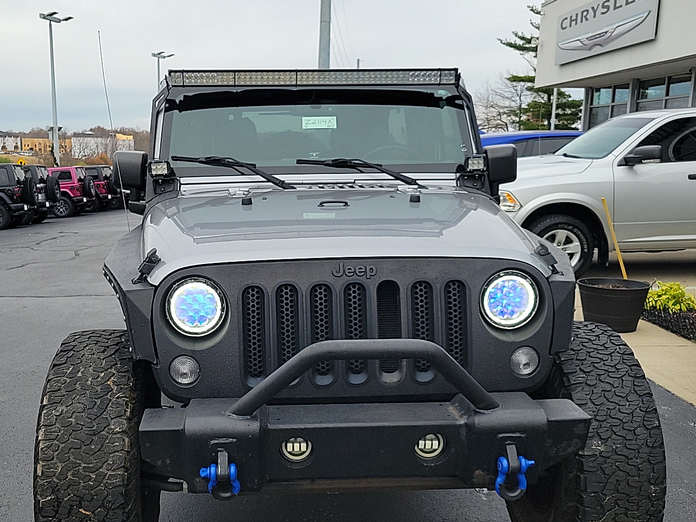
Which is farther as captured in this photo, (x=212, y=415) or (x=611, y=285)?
(x=611, y=285)

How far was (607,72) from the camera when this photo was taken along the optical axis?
20.1 metres

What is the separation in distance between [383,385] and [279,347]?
0.35m

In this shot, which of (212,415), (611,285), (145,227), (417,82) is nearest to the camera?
(212,415)

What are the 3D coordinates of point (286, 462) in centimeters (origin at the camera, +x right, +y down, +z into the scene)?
(-18, 60, 232)

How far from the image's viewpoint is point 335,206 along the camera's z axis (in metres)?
3.19

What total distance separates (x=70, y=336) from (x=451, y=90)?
2.24m

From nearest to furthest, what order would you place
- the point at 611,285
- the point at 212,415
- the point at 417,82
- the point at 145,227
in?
the point at 212,415
the point at 145,227
the point at 417,82
the point at 611,285

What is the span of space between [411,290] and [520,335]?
378 mm

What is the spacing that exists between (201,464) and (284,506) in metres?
1.37

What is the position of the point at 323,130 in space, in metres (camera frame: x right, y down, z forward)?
(-0.12, -0.64, 3.92)

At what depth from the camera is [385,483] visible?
2454 mm

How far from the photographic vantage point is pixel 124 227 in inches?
781

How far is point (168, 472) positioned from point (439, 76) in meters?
2.56

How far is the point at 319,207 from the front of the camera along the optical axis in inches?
125

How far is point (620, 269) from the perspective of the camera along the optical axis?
29.8 feet

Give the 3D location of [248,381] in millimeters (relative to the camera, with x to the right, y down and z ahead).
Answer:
(-319, 384, 2481)

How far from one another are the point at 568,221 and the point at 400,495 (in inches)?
217

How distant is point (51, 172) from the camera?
82.1 ft

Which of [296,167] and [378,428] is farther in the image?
[296,167]

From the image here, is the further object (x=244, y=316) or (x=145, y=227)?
(x=145, y=227)

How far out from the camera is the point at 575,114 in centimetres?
3516

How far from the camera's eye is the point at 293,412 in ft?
7.74
